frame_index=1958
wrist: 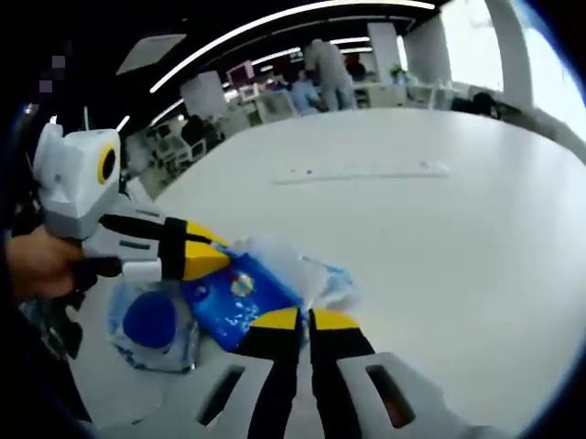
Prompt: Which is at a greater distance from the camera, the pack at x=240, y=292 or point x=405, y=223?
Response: Point x=405, y=223

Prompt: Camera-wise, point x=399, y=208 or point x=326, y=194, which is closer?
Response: Point x=399, y=208

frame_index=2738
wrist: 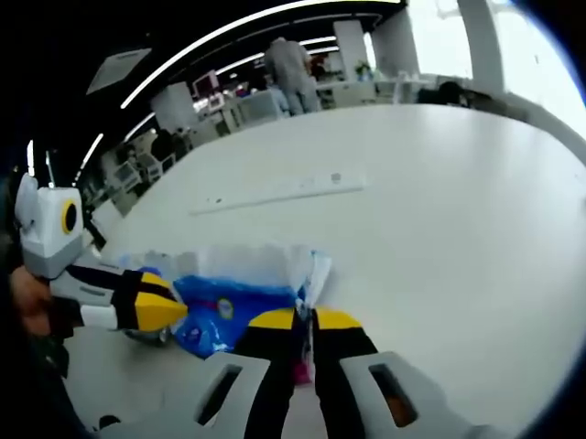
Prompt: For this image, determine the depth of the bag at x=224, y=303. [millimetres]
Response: 141 mm

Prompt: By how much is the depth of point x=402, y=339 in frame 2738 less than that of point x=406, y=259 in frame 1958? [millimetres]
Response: 50 mm

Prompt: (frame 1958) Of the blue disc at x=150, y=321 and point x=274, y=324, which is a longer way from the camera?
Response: The blue disc at x=150, y=321

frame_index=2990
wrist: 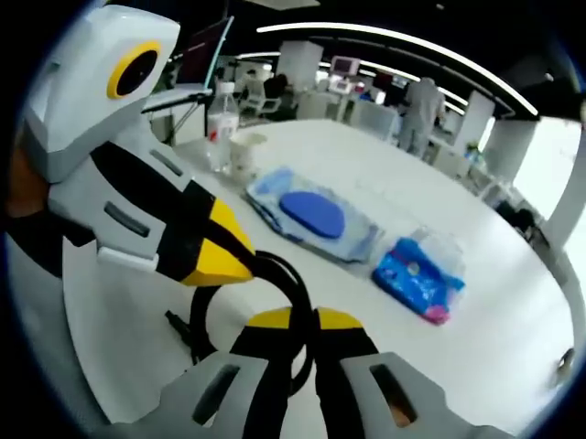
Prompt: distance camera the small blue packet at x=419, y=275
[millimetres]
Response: 222 mm

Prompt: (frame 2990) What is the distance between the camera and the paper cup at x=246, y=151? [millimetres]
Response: 284 mm

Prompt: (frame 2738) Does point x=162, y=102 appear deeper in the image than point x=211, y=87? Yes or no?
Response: Yes

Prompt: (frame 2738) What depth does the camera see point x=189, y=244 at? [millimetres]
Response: 252 mm

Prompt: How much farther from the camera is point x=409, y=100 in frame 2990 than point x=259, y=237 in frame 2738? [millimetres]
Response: 1601 mm

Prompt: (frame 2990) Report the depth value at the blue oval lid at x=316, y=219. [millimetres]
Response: 277 mm

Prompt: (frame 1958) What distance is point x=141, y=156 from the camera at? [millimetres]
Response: 3711 mm

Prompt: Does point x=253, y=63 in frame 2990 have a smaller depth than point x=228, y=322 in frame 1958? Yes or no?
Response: No

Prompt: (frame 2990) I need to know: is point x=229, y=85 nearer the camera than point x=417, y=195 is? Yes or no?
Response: Yes

